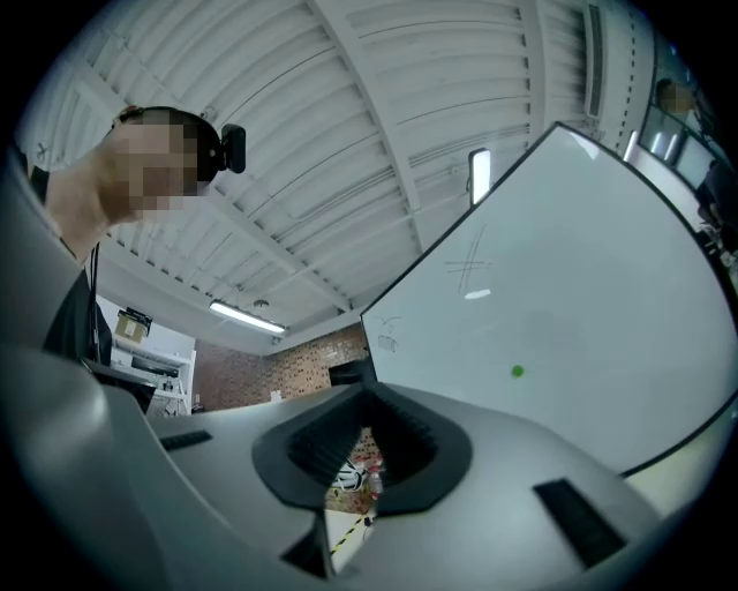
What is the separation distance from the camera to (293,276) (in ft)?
6.559

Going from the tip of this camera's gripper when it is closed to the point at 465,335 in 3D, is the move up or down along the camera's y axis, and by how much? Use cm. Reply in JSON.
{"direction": "down", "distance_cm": 7.5}

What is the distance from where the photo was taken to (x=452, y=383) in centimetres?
49.2

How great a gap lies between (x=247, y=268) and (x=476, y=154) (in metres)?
2.660

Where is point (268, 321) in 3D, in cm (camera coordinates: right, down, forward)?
(-153.9, 42.4, 244.0)

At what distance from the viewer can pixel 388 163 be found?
4.418 feet

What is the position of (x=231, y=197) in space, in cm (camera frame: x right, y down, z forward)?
(-125.3, -87.4, 122.7)

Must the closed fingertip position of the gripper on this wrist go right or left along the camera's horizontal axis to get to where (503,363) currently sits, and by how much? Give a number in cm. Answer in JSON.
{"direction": "right", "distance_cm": 36.8}

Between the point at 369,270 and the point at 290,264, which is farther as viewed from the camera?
the point at 369,270

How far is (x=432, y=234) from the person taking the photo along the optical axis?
207.1 centimetres

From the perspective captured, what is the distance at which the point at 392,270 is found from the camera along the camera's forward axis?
2710 mm

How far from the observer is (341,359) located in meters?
2.798

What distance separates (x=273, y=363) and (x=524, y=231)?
426.5 cm

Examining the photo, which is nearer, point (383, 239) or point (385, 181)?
point (385, 181)

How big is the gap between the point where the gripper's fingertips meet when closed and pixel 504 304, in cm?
48.3

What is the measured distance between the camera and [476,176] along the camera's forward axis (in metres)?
1.171

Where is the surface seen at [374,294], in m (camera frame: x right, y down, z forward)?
(0.095, 0.020, 2.996)

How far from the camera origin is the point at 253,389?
333.4 centimetres

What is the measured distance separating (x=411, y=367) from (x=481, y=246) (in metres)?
0.501

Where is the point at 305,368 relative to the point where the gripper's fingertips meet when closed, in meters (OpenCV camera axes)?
(-1.186, 1.353, 2.909)

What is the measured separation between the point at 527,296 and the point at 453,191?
1.866 m

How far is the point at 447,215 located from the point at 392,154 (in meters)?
1.029

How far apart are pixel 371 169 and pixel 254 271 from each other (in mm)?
1837

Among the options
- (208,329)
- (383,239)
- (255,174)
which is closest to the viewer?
(255,174)

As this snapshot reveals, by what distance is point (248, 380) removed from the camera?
137.49 inches

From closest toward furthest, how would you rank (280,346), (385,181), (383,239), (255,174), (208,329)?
(255,174), (385,181), (383,239), (208,329), (280,346)

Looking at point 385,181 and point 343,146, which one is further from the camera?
point 385,181
